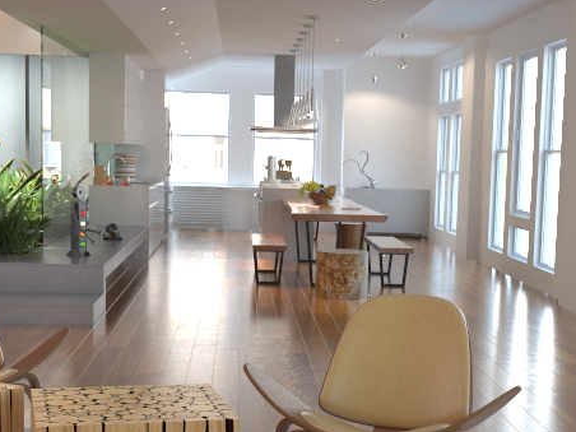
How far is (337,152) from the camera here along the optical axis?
17.9 m

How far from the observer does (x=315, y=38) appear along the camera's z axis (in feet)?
42.5

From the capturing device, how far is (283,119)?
1530 centimetres

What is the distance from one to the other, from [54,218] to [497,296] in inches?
163

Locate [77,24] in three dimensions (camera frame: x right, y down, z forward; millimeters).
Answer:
(-1779, -1609, 9780)

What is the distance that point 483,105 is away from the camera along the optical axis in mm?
13556

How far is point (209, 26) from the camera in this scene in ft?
38.3

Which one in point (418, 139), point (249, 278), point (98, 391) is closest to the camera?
point (98, 391)

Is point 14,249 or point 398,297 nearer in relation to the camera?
point 398,297

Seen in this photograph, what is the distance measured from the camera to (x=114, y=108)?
41.9 ft

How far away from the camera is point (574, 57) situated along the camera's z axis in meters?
9.48

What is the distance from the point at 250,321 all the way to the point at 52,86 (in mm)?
3372

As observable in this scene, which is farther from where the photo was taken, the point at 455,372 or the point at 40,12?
the point at 40,12

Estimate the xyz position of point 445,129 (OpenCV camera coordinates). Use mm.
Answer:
(2308, -1263, 16590)

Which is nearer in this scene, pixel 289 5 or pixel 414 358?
pixel 414 358

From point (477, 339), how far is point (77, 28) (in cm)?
465

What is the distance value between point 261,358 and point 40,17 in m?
3.92

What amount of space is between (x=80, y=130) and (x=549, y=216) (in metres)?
5.01

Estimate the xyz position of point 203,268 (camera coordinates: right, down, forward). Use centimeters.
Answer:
(-89, 56, 1201)

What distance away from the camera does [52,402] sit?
3278 mm

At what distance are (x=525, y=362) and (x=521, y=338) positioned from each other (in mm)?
951

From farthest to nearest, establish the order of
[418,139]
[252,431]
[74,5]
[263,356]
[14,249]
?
[418,139] → [14,249] → [74,5] → [263,356] → [252,431]

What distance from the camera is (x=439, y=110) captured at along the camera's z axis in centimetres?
1661
